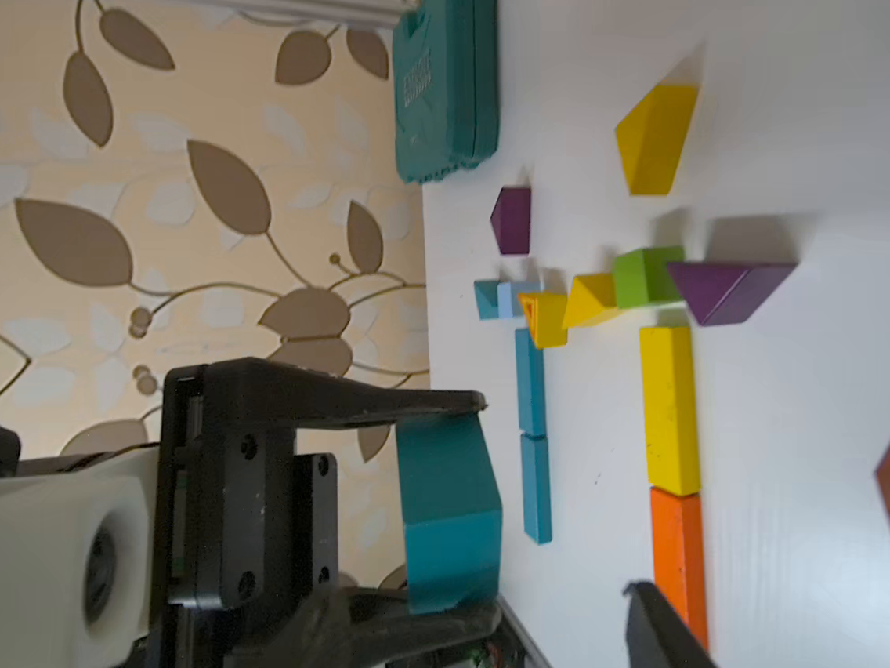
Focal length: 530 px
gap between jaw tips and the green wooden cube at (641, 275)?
I'd put it at 23.0 cm.
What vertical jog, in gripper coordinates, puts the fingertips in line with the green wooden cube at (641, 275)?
Shift 2.4 cm down.
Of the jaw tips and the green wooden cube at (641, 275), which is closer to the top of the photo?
The green wooden cube at (641, 275) is nearer the top of the photo than the jaw tips.
